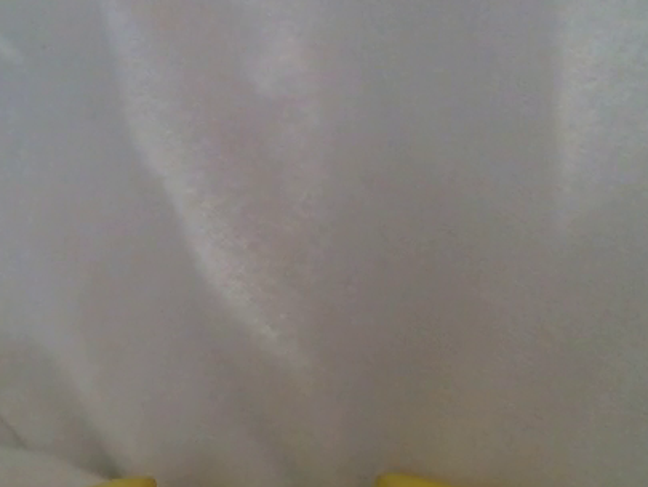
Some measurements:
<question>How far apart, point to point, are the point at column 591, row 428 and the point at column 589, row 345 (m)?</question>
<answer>0.011 m.</answer>
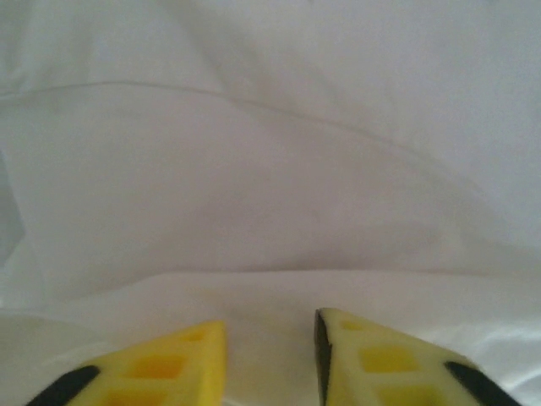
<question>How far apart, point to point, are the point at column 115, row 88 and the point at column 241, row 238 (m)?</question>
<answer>0.072 m.</answer>
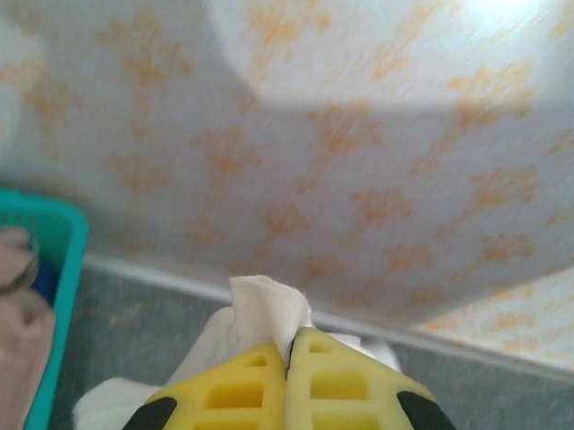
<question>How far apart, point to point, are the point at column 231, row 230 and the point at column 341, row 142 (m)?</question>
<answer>0.162 m.</answer>
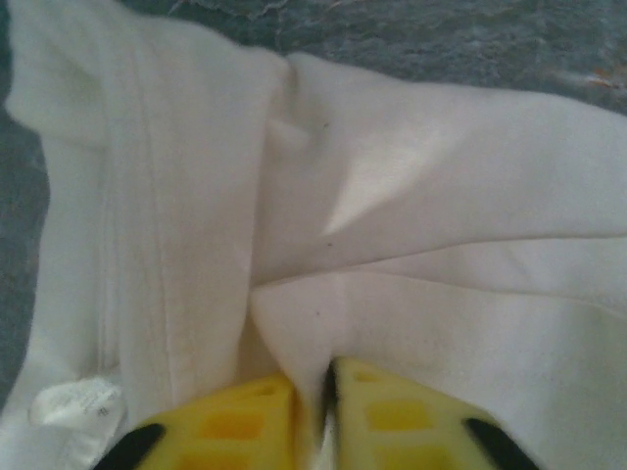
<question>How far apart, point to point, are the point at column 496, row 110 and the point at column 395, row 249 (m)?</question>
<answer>0.041 m.</answer>
